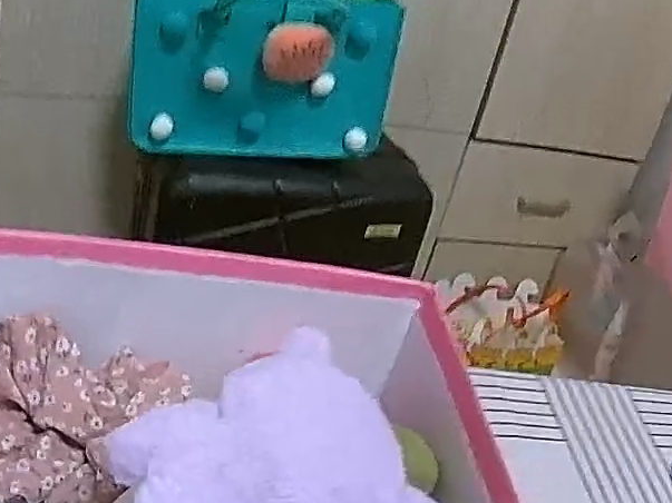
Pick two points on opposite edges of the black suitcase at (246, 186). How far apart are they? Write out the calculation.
Real span ≈ 36.0 cm
Edges: (137, 172), (431, 212)
Span in pixels = √((431 − 137)² + (212 − 172)²) = 297 px
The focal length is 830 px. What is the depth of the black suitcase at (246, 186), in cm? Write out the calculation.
Distance from the camera = focal length × real span ÷ span in pixels = 830 × 36.0 ÷ 297 = 100.6 cm
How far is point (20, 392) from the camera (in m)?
0.34
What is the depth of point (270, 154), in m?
0.95
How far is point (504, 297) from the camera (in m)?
1.40
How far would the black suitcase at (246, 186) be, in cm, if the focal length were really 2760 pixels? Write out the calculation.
Distance from the camera = focal length × real span ÷ span in pixels = 2760 × 36.0 ÷ 297 = 334.5 cm
